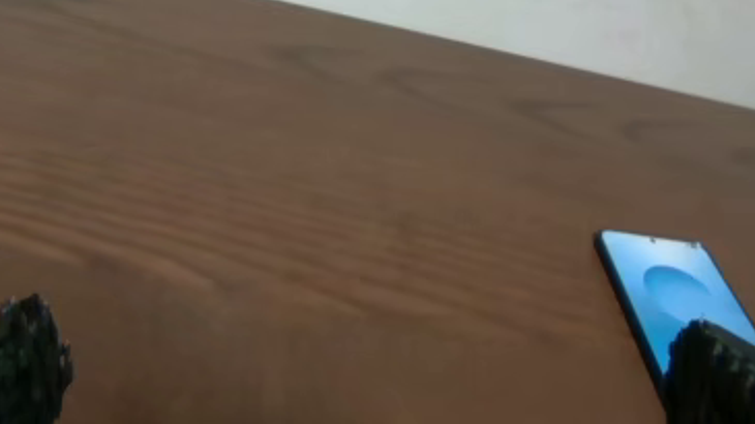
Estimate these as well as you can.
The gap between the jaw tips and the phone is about 34.3 centimetres.
